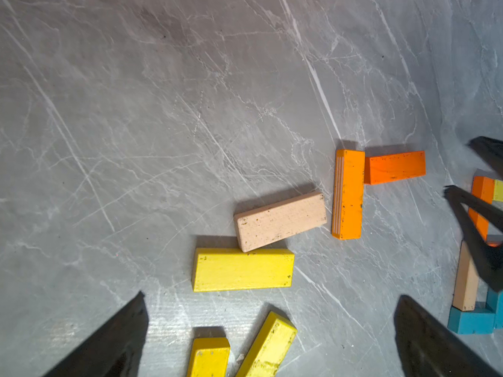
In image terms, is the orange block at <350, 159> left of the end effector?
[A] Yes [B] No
B
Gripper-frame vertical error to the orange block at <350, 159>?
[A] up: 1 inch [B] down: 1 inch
B
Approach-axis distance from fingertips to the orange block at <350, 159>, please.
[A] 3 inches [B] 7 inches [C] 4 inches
B
